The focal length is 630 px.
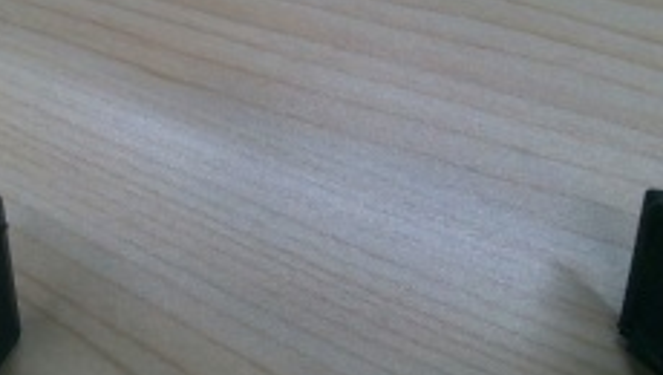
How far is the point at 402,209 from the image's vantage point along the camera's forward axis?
0.116 m

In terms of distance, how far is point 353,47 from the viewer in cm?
13.0

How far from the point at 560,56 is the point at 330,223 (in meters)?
0.061

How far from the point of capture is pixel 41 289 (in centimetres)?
10.3

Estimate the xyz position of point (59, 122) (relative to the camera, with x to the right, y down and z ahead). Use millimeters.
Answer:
(-53, -13, 117)

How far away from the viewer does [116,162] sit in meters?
0.115

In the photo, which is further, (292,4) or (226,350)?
(292,4)

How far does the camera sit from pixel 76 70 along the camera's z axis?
121 mm

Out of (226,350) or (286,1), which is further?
(286,1)

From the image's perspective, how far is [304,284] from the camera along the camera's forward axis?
10.9 cm

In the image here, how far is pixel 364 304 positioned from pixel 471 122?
0.140ft

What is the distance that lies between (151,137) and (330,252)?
0.134ft

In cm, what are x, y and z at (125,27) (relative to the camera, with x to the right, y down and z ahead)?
(-4.3, -3.3, 12.6)

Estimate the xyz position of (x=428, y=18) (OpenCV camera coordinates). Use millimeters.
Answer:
(20, -36, 134)

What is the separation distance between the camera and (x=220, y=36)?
0.128 metres

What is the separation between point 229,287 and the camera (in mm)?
107

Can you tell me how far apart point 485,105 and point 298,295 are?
54mm

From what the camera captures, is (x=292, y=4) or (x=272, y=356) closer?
(x=272, y=356)

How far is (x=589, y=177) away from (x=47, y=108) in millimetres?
105

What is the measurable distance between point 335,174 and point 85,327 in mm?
52

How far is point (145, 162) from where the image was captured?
11.5cm
